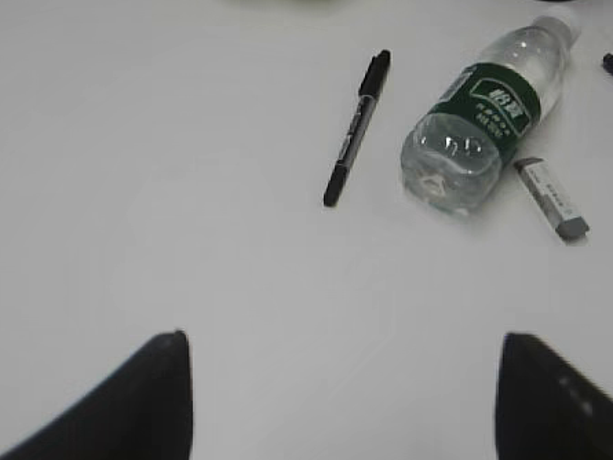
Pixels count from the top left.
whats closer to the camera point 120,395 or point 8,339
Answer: point 120,395
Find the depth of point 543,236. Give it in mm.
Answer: 409mm
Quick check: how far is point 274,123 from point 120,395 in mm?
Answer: 377mm
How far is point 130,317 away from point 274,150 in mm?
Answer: 142mm
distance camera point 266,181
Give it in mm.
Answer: 433mm
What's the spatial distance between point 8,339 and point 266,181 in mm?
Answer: 172mm
